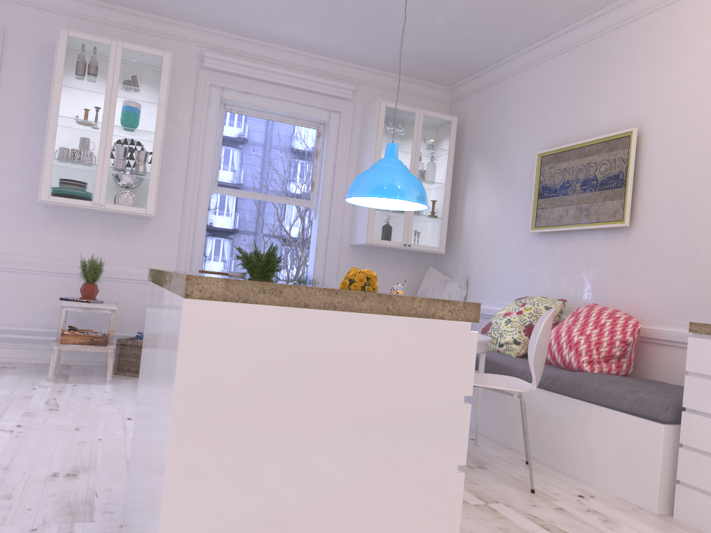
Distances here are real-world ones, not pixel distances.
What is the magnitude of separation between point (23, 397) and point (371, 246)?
310cm

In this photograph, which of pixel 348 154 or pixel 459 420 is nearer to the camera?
pixel 459 420

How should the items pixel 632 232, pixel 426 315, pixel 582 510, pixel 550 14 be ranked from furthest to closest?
1. pixel 550 14
2. pixel 632 232
3. pixel 582 510
4. pixel 426 315

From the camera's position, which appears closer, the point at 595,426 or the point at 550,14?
the point at 595,426

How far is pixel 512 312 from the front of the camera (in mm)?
4337

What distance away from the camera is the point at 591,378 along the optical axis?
3309 mm

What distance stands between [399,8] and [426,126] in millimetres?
1343

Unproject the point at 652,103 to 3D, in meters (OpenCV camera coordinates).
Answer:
(1.86, -1.02, 3.86)

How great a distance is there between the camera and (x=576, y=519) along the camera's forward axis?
2.50 metres

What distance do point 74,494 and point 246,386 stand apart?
4.70 feet

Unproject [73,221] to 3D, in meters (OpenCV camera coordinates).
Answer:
(-2.28, -0.37, 4.97)

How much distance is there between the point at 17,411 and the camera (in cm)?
330

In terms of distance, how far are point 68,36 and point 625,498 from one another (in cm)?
471

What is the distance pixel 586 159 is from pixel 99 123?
11.7 feet

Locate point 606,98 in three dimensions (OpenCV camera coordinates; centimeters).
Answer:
(172, -115, 423)

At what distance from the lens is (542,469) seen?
3203mm

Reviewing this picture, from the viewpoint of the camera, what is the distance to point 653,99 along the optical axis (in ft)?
12.7

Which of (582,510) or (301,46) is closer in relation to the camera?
(582,510)

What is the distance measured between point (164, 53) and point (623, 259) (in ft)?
12.2

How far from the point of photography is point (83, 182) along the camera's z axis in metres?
4.63

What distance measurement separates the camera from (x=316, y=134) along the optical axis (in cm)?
588

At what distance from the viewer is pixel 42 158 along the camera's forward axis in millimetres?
4879

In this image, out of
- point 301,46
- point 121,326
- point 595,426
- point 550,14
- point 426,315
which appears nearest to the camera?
point 426,315
